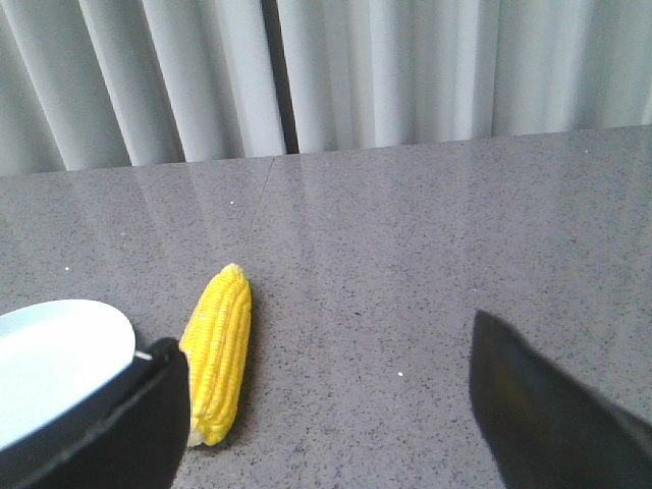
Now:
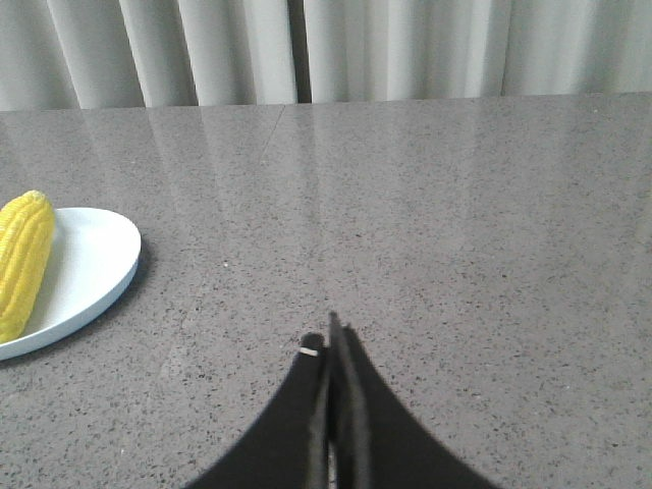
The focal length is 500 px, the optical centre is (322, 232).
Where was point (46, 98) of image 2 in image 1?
[31, 161]
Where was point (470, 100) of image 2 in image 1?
[460, 143]
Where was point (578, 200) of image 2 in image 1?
[577, 260]
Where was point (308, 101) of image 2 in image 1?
[296, 151]
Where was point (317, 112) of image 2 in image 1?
[306, 164]
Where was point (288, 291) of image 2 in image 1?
[290, 388]
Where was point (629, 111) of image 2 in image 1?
[620, 150]
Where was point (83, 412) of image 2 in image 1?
out of view
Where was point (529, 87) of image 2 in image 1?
[519, 126]
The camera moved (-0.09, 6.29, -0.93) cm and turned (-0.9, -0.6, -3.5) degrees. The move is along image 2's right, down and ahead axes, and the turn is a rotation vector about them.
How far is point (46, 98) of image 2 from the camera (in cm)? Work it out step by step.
In image 1: (31, 161)
Lens distortion: small
Corrected for the turn = (31, 161) rotated by (0.9, 0.6, 3.5) degrees = (42, 136)
Disparity in y = 136 - 98 = 38 px
Pixels from centre = 136 - 232 = -96 px
Depth = (focal length * move down - pixels from centre * move ahead) / disparity = (500 * 6.29 - (-96) * (-0.93)) / 38 = (3145 - 89.28) / 38 = 3055.72 / 38 = 80.4 cm
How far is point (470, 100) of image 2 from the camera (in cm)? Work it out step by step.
In image 1: (460, 143)
Lens distortion: small
Corrected for the turn = (460, 143) rotated by (0.9, 0.6, 3.5) degrees = (471, 143)
Disparity in y = 143 - 100 = 43 px
Pixels from centre = 143 - 232 = -89 px
Depth = (focal length * move down - pixels from centre * move ahead) / disparity = (500 * 6.29 - (-89) * (-0.93)) / 43 = (3145 - 82.77) / 43 = 3062.23 / 43 = 71.2 cm
